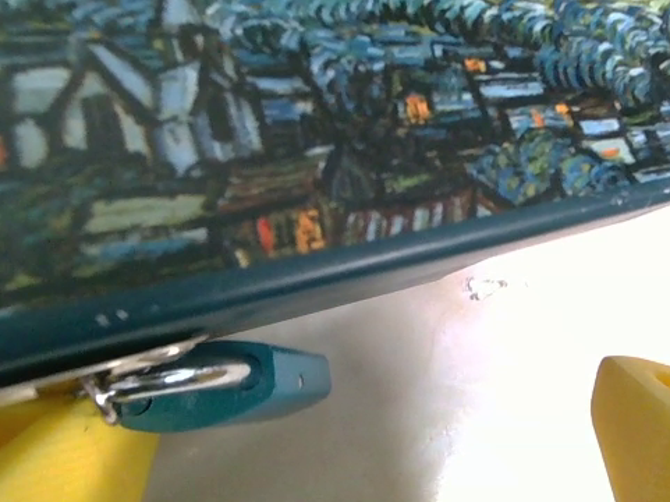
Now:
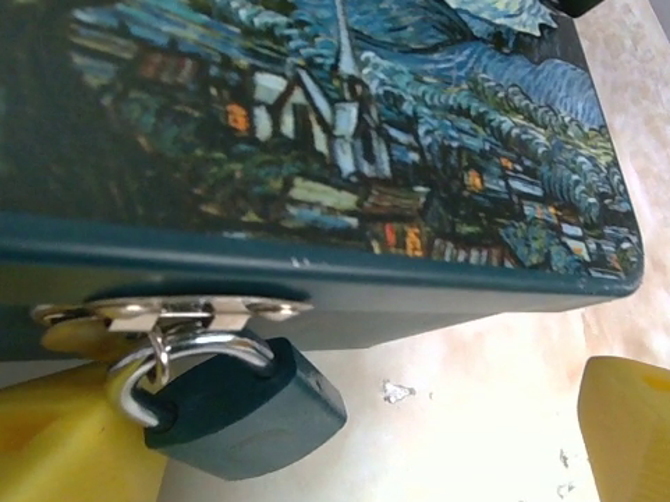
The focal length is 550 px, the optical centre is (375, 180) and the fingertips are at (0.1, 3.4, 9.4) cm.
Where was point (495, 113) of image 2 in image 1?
out of view
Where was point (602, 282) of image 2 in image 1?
[658, 185]
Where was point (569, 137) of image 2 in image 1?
out of view
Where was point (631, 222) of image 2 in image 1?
out of view
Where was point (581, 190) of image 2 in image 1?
[616, 62]
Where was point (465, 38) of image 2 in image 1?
out of view
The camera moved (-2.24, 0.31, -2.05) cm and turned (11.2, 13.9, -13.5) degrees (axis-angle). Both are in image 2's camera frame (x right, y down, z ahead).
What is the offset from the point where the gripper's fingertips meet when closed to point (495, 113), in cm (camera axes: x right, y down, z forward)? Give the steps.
In image 1: out of view, so can't triangulate
Estimated depth ≈ 8.6 cm
Right of the camera = (x - centre x) * depth / focal length = (495 - 375) * 8.6 / 550 = 1.9 cm
Down from the camera = (y - centre y) * depth / focal length = (113 - 180) * 8.6 / 550 = -1.0 cm
From the fingertips = (right, down, depth) - fingertips = (1.9, -1.0, 8.6) - (0.1, 3.4, 9.4) = (1.8, -4.4, -0.8) cm
Would the fingertips close on that exact spot? no
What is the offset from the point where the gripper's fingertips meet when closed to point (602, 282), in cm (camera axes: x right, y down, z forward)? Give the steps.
In image 1: (658, 185)
Lens distortion: small
Corrected for the turn = (658, 185) rotated by (-11.2, -13.9, 13.5) degrees = (491, 336)
Shift in x = 491 - 602 = -111 px
Pixels from centre = 491 - 375 = 116 px
Depth = (focal length * move right - pixels from centre * move ahead) / shift = (550 * (-2.24) - 116 * (-2.05)) / (-111) = (-1232 - (-237.8)) / (-111) = -994.2 / (-111) = 9.0 cm
Right of the camera = (x - centre x) * depth / focal length = (602 - 375) * 9.0 / 550 = 3.7 cm
Down from the camera = (y - centre y) * depth / focal length = (282 - 180) * 9.0 / 550 = 1.7 cm
From the fingertips = (right, down, depth) - fingertips = (3.7, 1.7, 9.0) - (0.1, 3.4, 9.4) = (3.6, -1.7, -0.4) cm
Would the fingertips close on that exact spot? maybe
